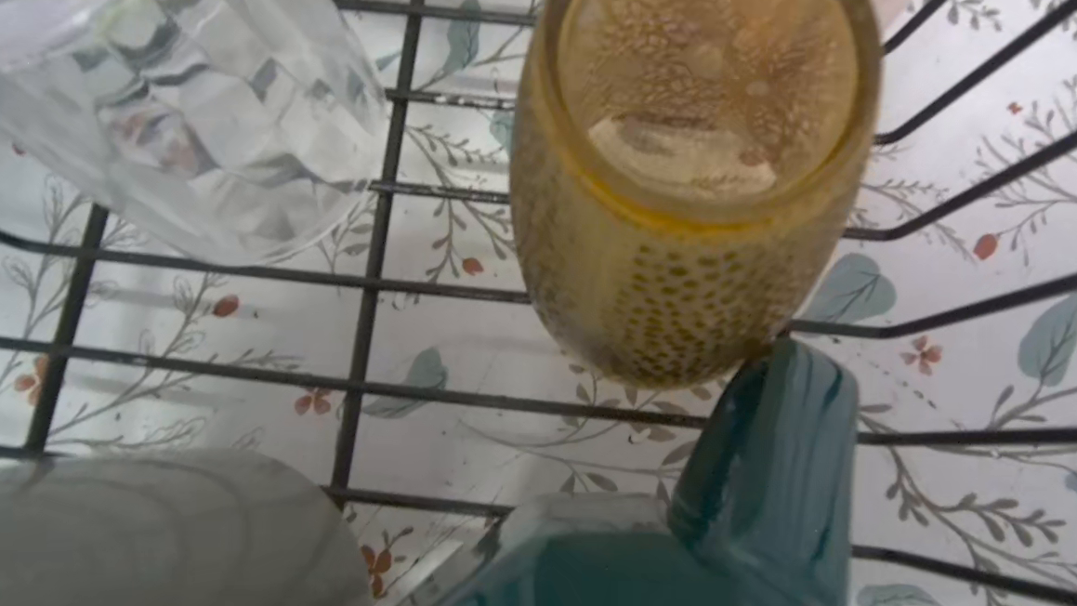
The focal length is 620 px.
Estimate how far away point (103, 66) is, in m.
0.104
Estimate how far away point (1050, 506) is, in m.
0.175
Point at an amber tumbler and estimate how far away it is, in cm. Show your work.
Pixel: (676, 244)
Edge pixels: (519, 90), (858, 187)
Apparent size = sqrt((858 - 519)**2 + (187 - 90)**2) = 353 px
Physical size ~ 5.0 cm
Depth = focal length * physical size / apparent size = 620 * 5.0 / 353 = 8.8 cm
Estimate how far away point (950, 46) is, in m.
0.203
